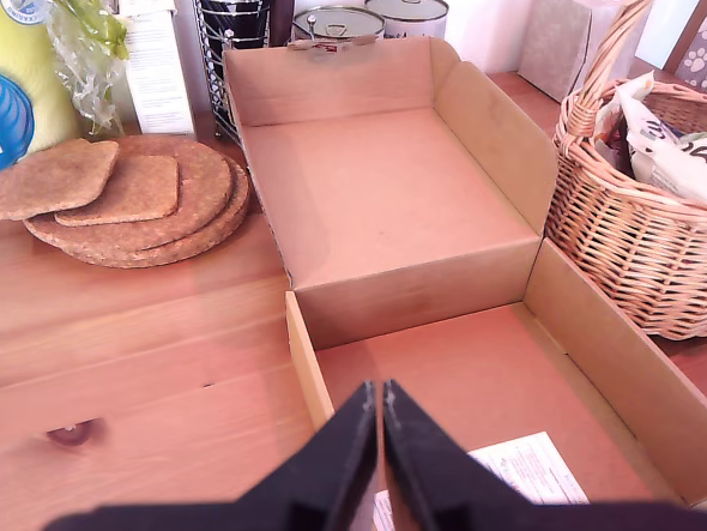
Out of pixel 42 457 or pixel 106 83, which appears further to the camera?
pixel 106 83

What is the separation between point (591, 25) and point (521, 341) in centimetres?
46.5

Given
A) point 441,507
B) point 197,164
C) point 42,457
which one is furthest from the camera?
point 197,164

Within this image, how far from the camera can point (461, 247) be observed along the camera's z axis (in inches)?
15.29

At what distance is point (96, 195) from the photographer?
46.9 cm

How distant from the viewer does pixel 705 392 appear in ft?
1.249

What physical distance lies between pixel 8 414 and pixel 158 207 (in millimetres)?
198

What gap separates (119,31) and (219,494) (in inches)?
16.19

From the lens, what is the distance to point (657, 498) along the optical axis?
0.318 m

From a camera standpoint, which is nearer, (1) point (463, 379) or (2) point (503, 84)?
(1) point (463, 379)

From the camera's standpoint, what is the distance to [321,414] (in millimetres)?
290

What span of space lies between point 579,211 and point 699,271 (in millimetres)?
90

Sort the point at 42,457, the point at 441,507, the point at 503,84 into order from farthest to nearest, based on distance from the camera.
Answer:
the point at 503,84 > the point at 42,457 > the point at 441,507

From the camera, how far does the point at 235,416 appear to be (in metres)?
0.360

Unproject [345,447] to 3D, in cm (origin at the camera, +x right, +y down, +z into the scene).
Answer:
(-0.1, 3.2, 9.6)

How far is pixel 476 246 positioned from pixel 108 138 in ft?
1.315

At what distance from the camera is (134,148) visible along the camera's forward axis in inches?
22.03

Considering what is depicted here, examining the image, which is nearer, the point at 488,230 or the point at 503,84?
the point at 488,230

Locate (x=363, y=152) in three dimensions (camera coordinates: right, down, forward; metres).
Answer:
(0.009, -0.099, 0.478)

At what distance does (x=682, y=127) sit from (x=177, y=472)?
0.497 metres

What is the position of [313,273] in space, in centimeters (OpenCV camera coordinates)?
(-2.7, 0.6, 36.4)

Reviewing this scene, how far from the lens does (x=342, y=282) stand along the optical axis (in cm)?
36.1

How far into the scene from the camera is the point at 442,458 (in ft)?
0.298
